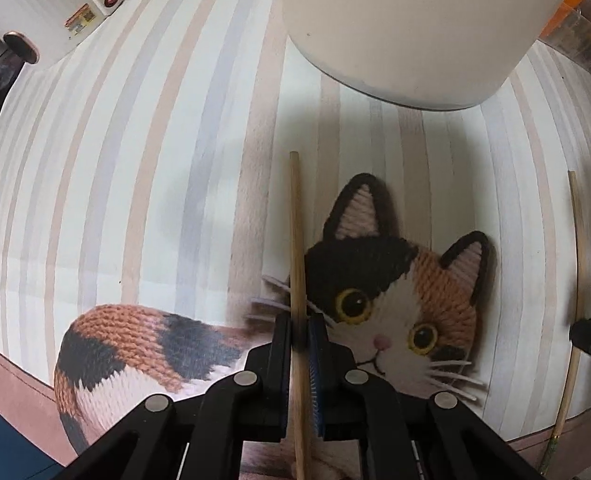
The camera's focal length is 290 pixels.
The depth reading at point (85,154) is 153 mm.
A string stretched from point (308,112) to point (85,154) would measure 153 mm.
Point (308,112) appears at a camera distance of 144 mm.
